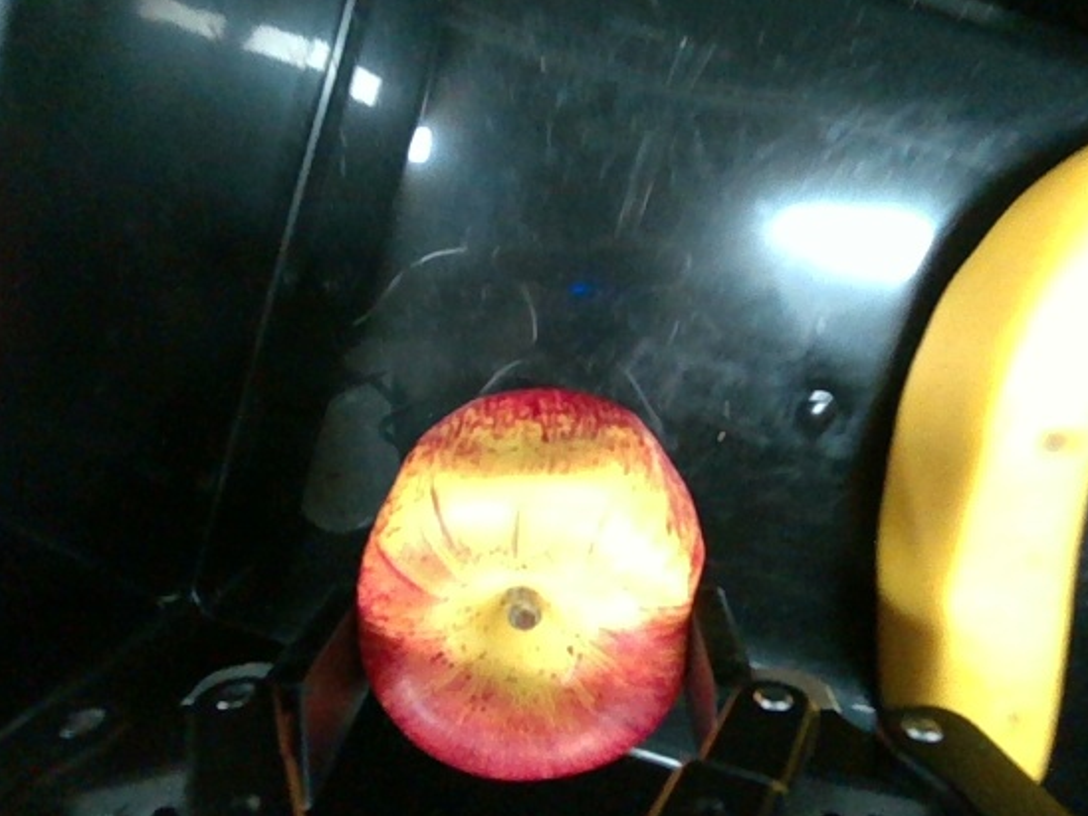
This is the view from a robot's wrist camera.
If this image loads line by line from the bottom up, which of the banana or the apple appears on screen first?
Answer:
The apple.
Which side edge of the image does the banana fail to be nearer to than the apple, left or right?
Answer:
Left.
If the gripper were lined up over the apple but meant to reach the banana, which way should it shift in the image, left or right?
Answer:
Right.
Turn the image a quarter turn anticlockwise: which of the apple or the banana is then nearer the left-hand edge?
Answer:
The banana.
